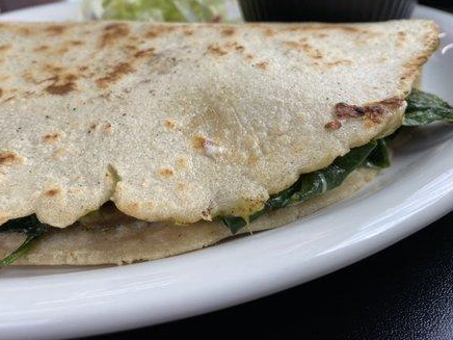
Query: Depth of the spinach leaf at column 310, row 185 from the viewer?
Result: Approximately 20.1 cm.
